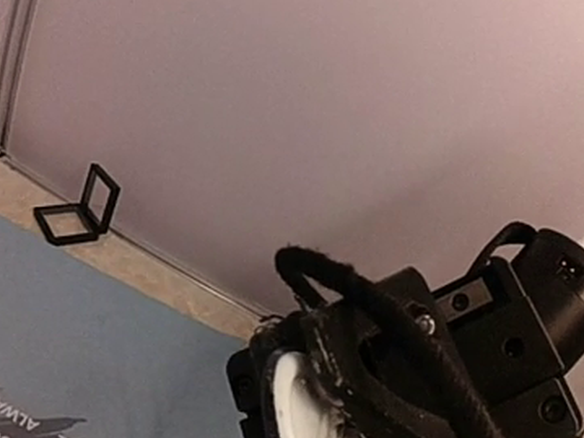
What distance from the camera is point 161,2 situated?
0.686m

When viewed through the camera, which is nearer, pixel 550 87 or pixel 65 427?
pixel 65 427

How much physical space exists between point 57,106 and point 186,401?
48.0 centimetres

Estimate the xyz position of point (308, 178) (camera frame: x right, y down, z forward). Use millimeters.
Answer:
(20, -51, 723)

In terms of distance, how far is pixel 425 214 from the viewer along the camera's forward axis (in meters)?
0.696

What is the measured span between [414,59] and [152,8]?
0.340 metres

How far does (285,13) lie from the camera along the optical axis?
0.647 m

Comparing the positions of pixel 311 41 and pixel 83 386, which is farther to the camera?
pixel 311 41

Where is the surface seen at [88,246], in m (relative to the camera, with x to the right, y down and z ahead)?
(-0.263, 0.038, 0.713)

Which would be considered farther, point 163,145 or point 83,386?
point 163,145

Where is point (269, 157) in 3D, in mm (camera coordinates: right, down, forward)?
(-29, -78, 726)

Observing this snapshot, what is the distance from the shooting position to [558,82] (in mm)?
586

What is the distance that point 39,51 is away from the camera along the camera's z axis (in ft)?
2.524

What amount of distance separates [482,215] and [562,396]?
1.812 ft

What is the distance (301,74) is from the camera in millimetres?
671

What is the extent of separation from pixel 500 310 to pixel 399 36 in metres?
0.514

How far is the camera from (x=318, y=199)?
731mm

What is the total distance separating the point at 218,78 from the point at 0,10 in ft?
1.146

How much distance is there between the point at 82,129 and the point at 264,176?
11.35 inches

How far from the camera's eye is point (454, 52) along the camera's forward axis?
1.997 feet

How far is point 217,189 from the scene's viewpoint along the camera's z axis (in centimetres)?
76.9

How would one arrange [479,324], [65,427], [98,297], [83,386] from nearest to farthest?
[479,324] → [65,427] → [83,386] → [98,297]

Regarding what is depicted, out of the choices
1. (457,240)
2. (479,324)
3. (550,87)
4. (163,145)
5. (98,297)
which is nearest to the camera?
(479,324)
